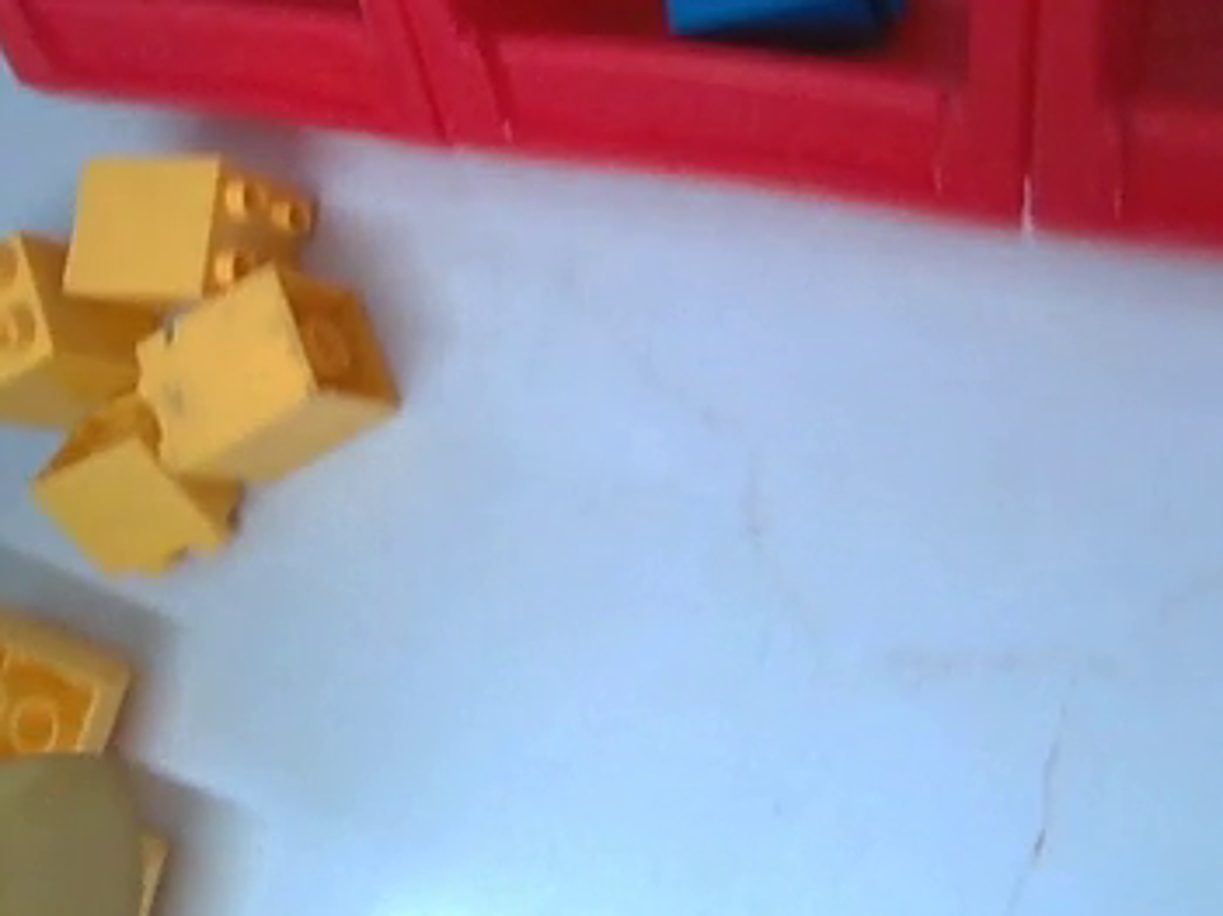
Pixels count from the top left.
1. To set a cup down as far from the yellow lego at (168, 228) as possible, which side of the image should it go on, right or left?
right
2. Suppose two copies of the yellow lego at (168, 228) slid sideways at the same speed in opposite directions. Which way, right or left, is the one that exits the photo last going?
right
